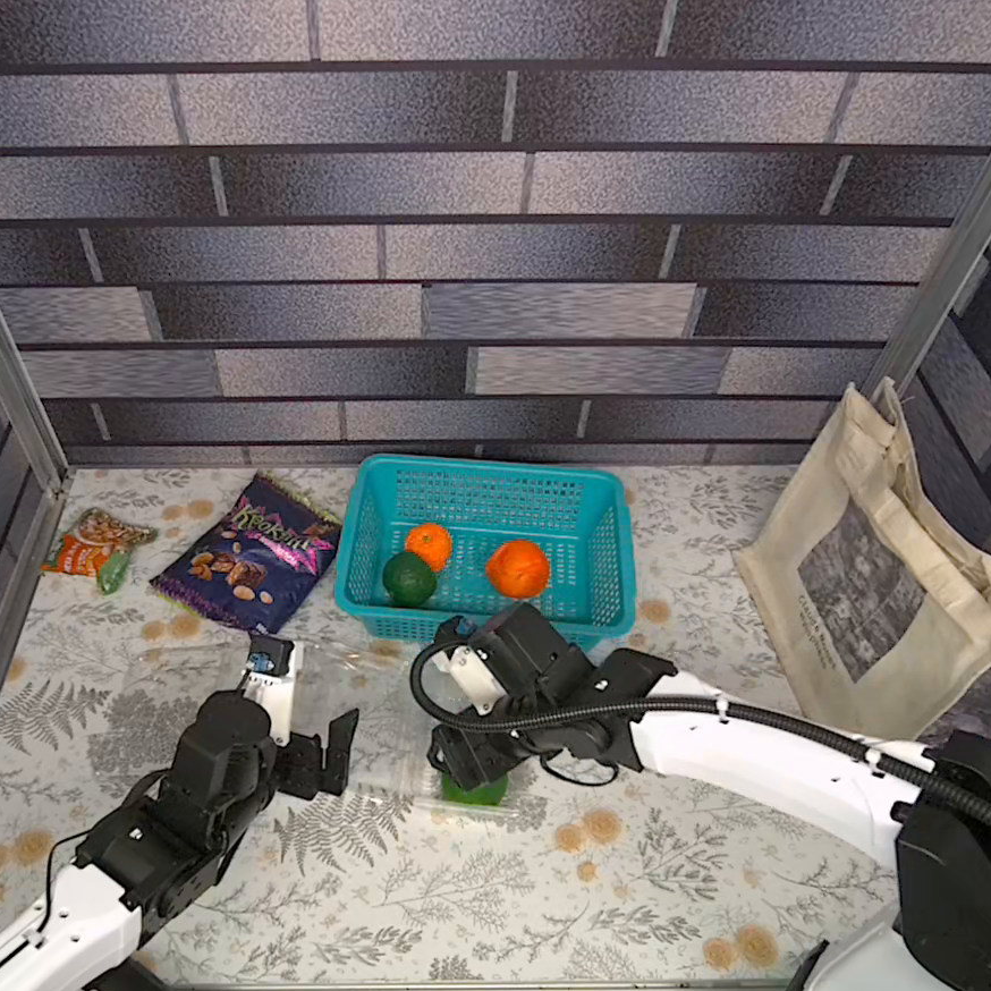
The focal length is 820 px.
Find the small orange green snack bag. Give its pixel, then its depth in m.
(100, 545), 1.091 m
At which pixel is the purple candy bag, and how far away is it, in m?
(255, 564), 1.055 m
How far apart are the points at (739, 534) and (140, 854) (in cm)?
91.0
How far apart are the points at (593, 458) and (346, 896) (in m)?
0.743
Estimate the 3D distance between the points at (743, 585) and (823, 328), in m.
0.360
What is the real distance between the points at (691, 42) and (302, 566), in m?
0.723
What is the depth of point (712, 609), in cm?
107.9
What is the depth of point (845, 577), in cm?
93.5
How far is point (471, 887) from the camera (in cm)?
85.7
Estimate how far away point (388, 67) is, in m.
0.850
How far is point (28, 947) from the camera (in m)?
0.509
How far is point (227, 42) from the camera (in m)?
0.831
